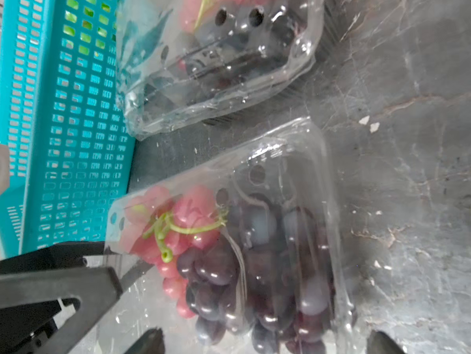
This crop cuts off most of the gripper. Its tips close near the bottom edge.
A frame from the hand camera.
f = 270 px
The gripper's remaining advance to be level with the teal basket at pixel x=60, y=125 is 18.6 cm.
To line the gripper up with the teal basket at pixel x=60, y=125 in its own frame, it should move 19.8 cm to the left and 2.8 cm up.
